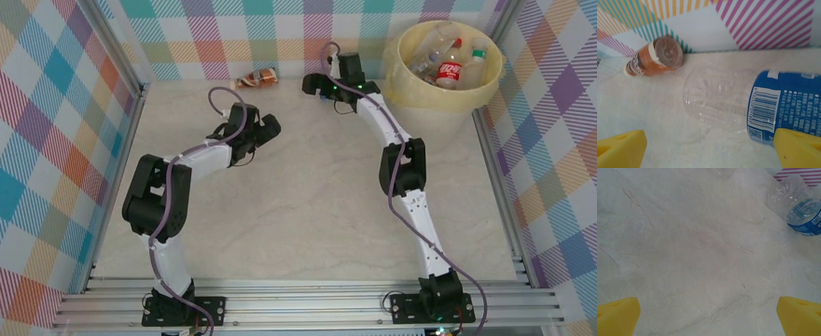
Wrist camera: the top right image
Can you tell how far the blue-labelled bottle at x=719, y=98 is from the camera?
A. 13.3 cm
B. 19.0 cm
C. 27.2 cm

B

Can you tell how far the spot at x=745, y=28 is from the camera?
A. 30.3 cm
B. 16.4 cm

B

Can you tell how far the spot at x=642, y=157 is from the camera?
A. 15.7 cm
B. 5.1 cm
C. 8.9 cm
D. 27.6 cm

C

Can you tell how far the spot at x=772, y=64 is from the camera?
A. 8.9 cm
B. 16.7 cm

B

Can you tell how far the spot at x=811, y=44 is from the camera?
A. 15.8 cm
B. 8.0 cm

A

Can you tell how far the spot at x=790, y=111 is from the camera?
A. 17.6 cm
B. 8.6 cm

B

